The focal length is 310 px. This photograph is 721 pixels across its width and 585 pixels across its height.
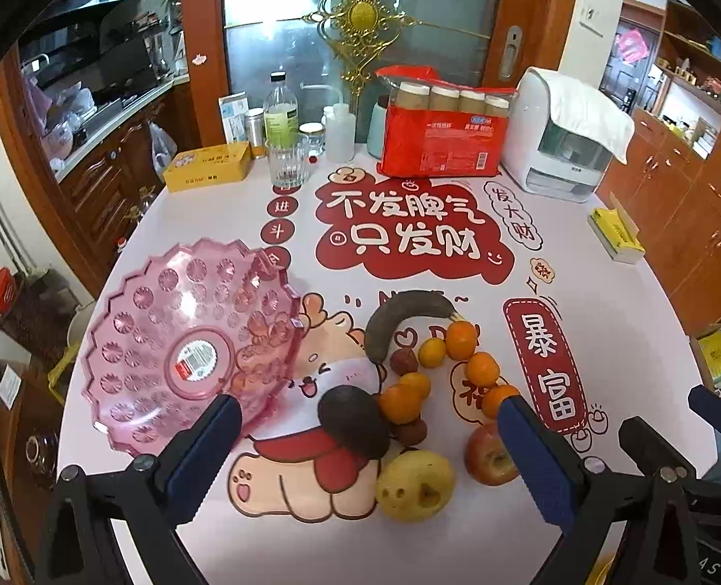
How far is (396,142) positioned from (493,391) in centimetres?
46.3

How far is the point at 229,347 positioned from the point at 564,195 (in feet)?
2.573

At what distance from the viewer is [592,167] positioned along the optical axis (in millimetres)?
538

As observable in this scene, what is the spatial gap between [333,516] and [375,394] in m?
0.140

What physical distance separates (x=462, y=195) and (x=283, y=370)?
495 millimetres

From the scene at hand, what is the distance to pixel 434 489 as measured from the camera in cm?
21.7

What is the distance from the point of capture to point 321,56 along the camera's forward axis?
55.5cm

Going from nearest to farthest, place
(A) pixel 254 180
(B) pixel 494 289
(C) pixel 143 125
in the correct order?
(B) pixel 494 289 < (A) pixel 254 180 < (C) pixel 143 125

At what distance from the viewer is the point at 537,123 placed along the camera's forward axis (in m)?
0.489

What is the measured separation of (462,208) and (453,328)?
0.302 metres

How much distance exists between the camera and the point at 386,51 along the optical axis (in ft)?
1.766

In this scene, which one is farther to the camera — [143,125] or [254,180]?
[143,125]

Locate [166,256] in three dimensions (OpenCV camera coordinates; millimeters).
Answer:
(-256, -51, 349)

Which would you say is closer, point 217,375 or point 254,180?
point 217,375

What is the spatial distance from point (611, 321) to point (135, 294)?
0.740 m

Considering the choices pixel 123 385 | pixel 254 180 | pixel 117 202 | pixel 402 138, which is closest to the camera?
pixel 123 385

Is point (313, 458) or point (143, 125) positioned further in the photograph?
point (143, 125)

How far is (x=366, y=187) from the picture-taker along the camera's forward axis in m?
0.570

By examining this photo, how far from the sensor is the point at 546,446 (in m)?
0.070

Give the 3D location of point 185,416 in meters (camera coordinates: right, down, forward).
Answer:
(-0.189, 0.130, 0.274)

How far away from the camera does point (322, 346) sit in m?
0.358

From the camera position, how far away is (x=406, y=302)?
36.9cm

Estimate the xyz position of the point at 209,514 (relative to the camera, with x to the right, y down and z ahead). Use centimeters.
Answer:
(-15.5, 22.2, 22.5)
